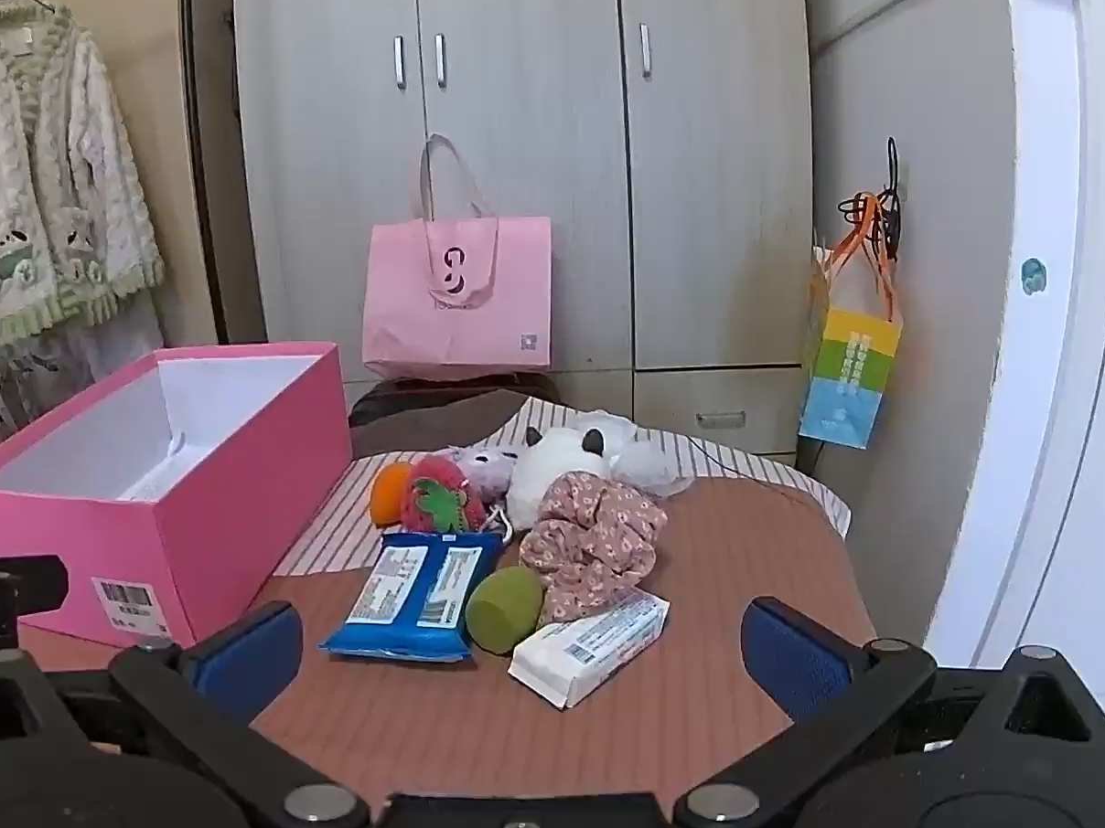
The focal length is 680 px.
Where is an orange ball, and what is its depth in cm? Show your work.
Position in the image: (385, 497)
Endpoints: (379, 527), (395, 463)
Apparent size = √((395 - 379)² + (527 - 463)²) = 66 px
Actual size ≈ 4.9 cm
Distance = focal length · actual size / apparent size = 680 · 4.9 / 66 = 50.5 cm
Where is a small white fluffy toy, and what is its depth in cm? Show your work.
Position in the image: (558, 451)
Endpoints: (509, 491), (600, 432)
Apparent size = √((600 - 509)² + (491 - 432)²) = 108 px
Actual size ≈ 7.4 cm
Distance = focal length · actual size / apparent size = 680 · 7.4 / 108 = 46.6 cm
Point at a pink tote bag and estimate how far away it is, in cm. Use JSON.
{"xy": [456, 302], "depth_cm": 109.9}
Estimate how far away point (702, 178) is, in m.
1.116
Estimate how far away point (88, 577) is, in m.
0.342
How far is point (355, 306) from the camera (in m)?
1.231
